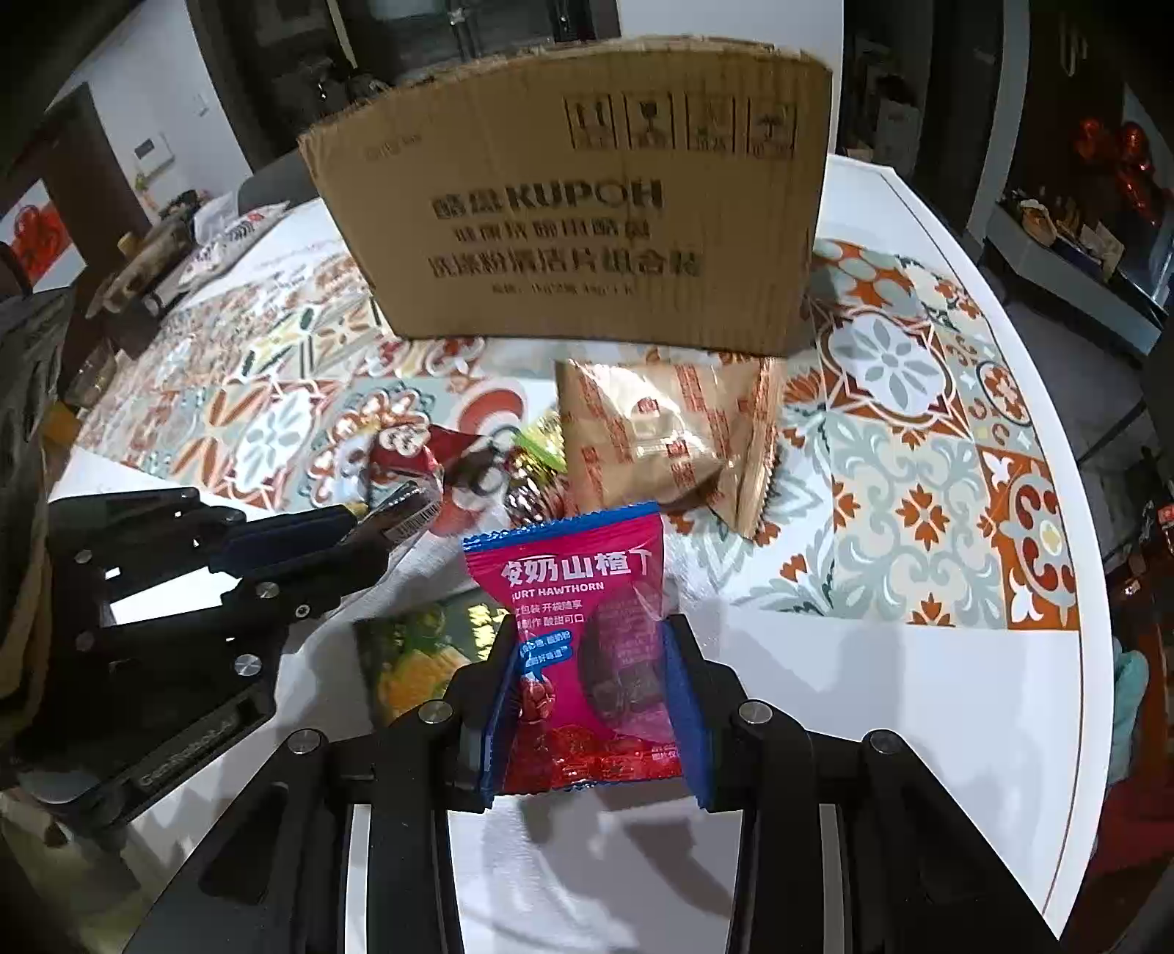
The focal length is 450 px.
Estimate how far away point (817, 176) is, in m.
0.12
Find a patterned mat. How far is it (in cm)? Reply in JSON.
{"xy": [916, 439], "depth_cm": 17.7}
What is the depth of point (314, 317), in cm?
30.6
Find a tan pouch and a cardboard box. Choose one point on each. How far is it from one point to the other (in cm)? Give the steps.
Tan pouch: pixel (652, 434), depth ~ 15.0 cm
Cardboard box: pixel (579, 213), depth ~ 15.9 cm
Difference across the image ~ 10.0 cm
Depth difference = 15.9 - 15.0 = 0.9 cm
Straight-line distance = sqrt(difference across the image**2 + depth difference**2) = sqrt(10.0**2 + 0.9**2) = 10.0 cm
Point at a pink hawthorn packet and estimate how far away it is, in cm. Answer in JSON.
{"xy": [587, 646], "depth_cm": 10.2}
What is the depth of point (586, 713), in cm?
9.6
